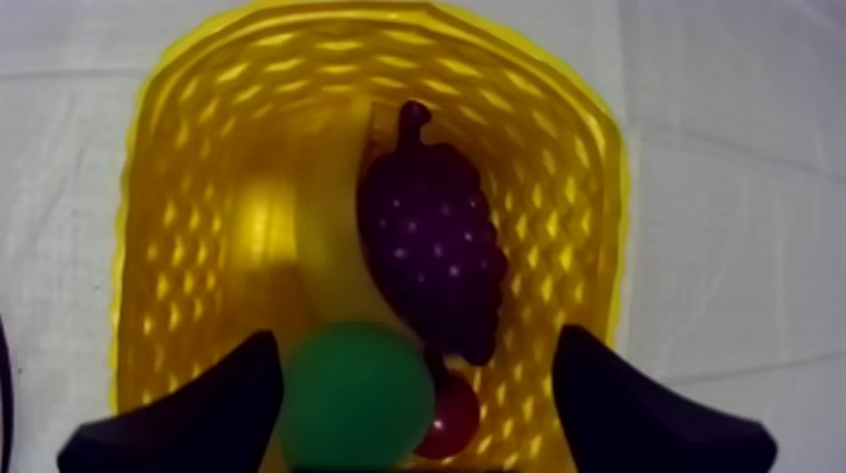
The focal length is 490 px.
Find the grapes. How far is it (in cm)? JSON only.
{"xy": [434, 245], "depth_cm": 22.0}
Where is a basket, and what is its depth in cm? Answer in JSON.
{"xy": [593, 137], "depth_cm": 19.1}
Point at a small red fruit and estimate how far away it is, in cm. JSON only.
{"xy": [453, 414], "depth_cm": 22.6}
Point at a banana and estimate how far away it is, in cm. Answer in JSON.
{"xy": [322, 239], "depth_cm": 22.5}
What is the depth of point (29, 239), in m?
0.21
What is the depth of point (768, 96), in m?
0.33
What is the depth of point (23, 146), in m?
0.21
